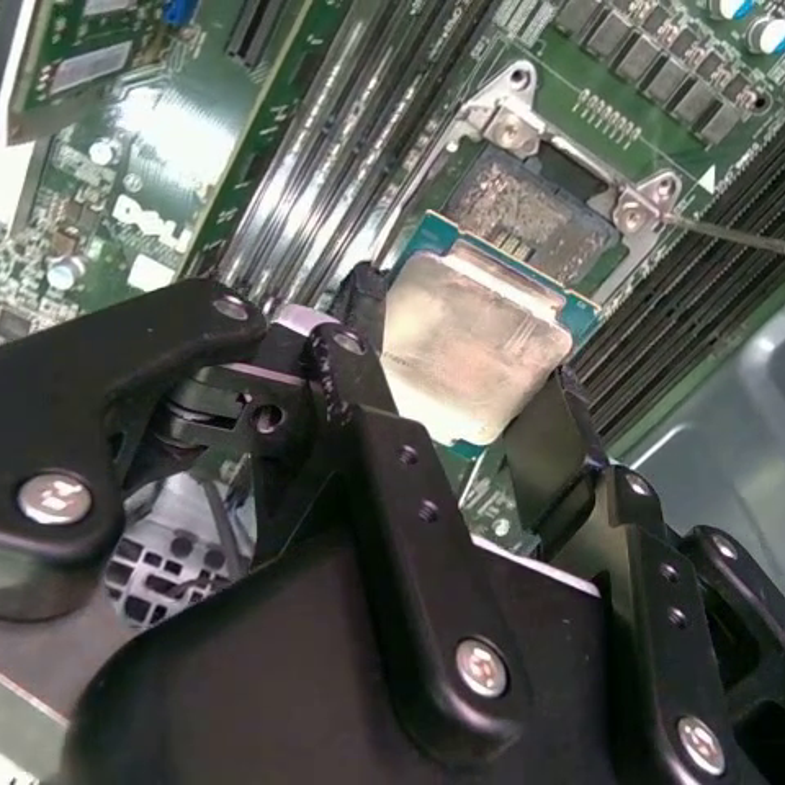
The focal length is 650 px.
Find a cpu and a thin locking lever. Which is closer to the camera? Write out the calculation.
Cpu: at (471, 342), depth ≈ 14.4 cm
Thin locking lever: at (762, 244), depth ≈ 20.4 cm
Depths: 14.4 < 20.4
Answer: cpu
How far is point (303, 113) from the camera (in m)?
0.184
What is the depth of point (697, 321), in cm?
21.8
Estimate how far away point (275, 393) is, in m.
0.104
